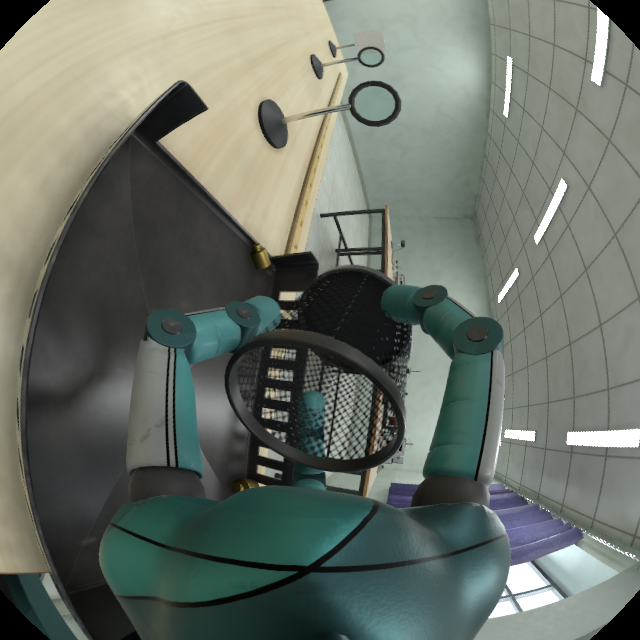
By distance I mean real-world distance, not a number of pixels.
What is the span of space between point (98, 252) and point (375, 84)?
0.359 meters

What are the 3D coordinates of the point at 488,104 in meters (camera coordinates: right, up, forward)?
(3.441, 4.401, 2.952)

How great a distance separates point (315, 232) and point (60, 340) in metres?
3.006

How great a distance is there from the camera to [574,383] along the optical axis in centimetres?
179.0

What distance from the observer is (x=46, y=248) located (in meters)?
0.076

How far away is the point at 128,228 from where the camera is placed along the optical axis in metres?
0.128

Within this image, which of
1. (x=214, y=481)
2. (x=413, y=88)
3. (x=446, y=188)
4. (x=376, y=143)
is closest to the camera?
(x=214, y=481)

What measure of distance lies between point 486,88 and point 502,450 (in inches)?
280.07

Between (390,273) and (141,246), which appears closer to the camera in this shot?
(141,246)

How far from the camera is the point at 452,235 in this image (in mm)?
6172

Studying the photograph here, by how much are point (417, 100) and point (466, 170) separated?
7.329ft

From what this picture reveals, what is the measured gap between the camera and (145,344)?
2.56 inches

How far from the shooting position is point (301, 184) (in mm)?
405

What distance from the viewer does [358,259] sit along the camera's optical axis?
5.506m

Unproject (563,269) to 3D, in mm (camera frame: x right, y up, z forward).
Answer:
(3099, 643, 2095)

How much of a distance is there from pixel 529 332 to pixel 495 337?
4.580 m

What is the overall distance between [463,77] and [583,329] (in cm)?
482.6

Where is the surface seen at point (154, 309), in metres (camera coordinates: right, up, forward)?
(-0.121, 0.008, 0.157)

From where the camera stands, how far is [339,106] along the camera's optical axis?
0.832ft

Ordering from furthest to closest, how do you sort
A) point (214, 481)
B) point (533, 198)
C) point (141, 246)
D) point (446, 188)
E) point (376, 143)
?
1. point (446, 188)
2. point (376, 143)
3. point (533, 198)
4. point (214, 481)
5. point (141, 246)

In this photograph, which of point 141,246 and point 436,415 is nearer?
point 141,246

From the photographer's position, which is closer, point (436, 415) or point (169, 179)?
point (169, 179)

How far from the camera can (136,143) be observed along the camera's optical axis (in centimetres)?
11.5
